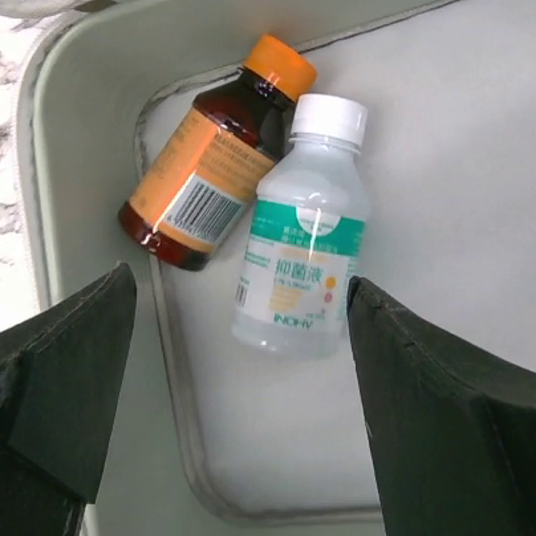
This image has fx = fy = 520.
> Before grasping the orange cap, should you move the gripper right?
Yes.
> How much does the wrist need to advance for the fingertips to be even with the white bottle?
45 millimeters.
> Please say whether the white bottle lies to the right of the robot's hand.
Yes.
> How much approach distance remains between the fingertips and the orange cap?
99 millimeters.
